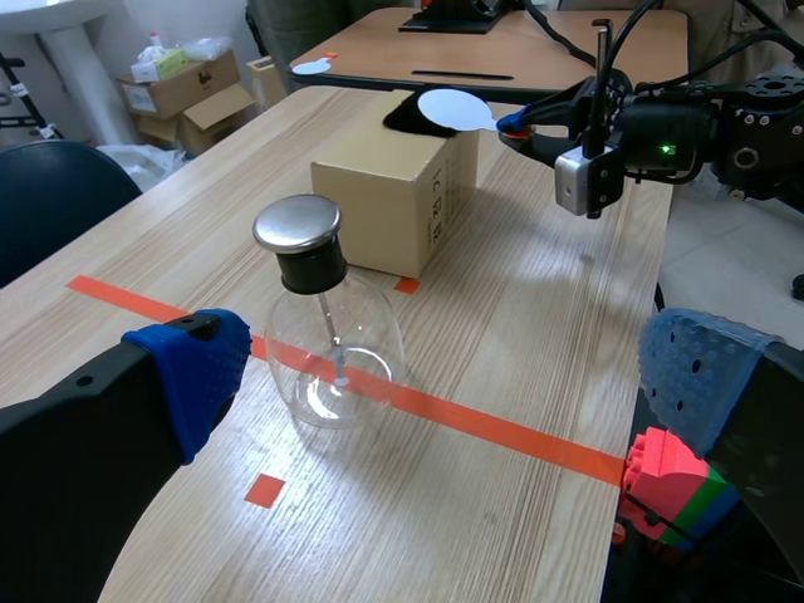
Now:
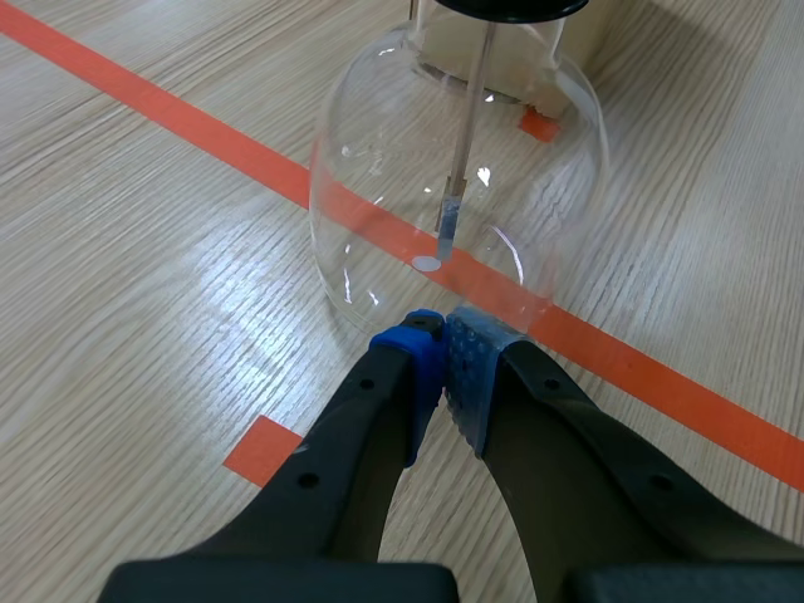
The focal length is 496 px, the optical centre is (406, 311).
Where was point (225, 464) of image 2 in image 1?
[245, 499]
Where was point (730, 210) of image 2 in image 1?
[518, 314]
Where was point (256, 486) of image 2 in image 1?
[262, 507]
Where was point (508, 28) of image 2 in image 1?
[316, 295]
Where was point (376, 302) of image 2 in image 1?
[313, 407]
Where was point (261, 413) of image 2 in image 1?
[261, 472]
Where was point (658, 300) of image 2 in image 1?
[471, 375]
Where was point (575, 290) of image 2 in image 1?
[424, 379]
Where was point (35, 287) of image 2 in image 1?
hidden
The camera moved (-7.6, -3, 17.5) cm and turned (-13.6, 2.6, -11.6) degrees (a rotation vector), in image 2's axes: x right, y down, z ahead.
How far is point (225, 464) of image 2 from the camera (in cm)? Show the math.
In image 1: (245, 499)
Lens distortion: small
Without the rotation = (245, 499) rotated by (13.6, -2.6, 11.6) degrees = (207, 340)
Disparity in y = 340 - 464 = -124 px
Pixels from centre = 340 - 311 = 29 px
Depth = (focal length × move down - pixels from centre × move ahead) / disparity = (496 × (-3) - 29 × 17.5) / (-124) = (-1488 - 507.5) / (-124) = -1995.5 / (-124) = 16.1 cm
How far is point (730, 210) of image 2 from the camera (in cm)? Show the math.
In image 1: (518, 314)
Lens distortion: small
Without the rotation = (518, 314) rotated by (13.6, -2.6, 11.6) degrees = (506, 216)
Disparity in x = 506 - 730 = -224 px
Pixels from centre = 506 - 406 = 100 px
Depth = (focal length × move right - pixels from centre × move ahead) / disparity = (496 × (-7.6) - 100 × 17.5) / (-224) = (-3769.6 - 1750) / (-224) = -5519.6 / (-224) = 24.6 cm
